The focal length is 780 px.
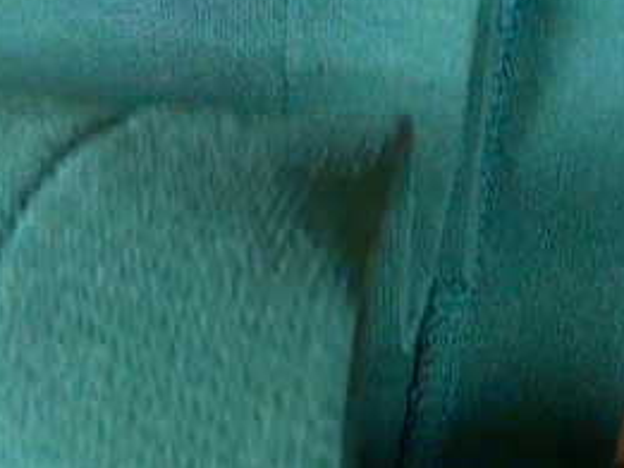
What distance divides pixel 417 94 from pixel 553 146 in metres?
0.017

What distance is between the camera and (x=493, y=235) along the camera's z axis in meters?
0.093

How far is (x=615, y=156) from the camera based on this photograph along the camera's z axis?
0.291 ft

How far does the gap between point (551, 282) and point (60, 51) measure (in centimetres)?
7.1

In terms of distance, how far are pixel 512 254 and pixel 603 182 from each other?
0.042ft

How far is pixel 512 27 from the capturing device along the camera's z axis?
0.287 ft

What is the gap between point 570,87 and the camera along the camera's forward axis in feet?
0.289

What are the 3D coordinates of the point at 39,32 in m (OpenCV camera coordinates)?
(-0.038, -0.028, 0.106)

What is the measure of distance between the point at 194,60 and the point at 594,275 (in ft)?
0.182

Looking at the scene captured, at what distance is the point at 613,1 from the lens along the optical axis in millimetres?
86

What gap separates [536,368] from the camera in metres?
0.094

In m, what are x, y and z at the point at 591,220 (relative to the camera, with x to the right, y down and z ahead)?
(0.032, -0.002, 0.090)

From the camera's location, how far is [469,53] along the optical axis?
0.088m

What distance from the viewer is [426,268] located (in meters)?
0.094

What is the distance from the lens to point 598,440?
9.4 cm

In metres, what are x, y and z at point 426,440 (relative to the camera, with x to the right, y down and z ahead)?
(0.014, 0.026, 0.098)

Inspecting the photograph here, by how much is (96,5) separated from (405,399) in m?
0.065
